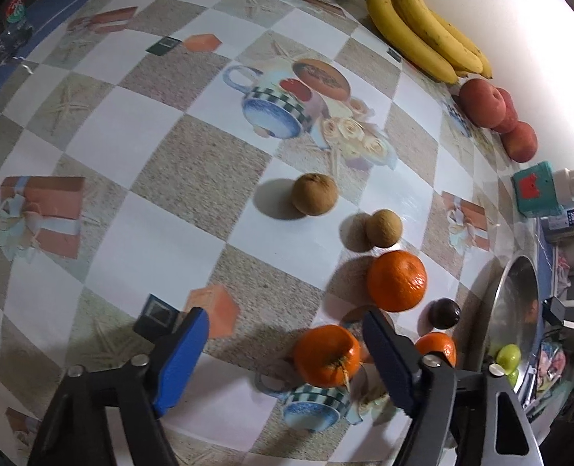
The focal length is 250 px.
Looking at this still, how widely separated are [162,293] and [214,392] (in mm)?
65

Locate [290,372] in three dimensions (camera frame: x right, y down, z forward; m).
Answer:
(0.002, 0.084, 0.133)

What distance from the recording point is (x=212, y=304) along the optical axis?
0.415 ft

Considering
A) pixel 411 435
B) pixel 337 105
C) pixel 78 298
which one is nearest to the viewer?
pixel 411 435

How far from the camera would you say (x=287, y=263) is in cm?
14.3

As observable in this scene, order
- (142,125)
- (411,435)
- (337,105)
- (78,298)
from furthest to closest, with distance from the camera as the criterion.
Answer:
1. (337,105)
2. (142,125)
3. (78,298)
4. (411,435)

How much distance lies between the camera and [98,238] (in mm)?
111

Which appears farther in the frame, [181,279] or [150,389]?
[181,279]

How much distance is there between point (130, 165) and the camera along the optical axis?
0.12 meters

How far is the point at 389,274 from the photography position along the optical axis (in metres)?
0.13

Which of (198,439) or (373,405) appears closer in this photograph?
(198,439)

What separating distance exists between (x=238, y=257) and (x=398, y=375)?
3.94 inches

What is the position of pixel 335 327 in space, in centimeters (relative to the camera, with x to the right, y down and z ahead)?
(2.6, 5.1, 12.4)

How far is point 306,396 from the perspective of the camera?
0.434 feet

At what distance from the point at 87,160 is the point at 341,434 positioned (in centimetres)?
25.9

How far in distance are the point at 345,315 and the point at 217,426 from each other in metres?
0.11

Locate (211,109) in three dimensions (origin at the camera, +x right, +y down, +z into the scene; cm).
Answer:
(-4.9, -8.2, 14.3)

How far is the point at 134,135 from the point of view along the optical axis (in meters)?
0.13

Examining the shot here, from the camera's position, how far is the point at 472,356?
0.554ft

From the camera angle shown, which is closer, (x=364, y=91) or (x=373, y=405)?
(x=373, y=405)

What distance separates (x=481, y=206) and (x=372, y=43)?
0.22 meters

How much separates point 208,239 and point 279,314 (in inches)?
2.31

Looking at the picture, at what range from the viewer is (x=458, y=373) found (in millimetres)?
64
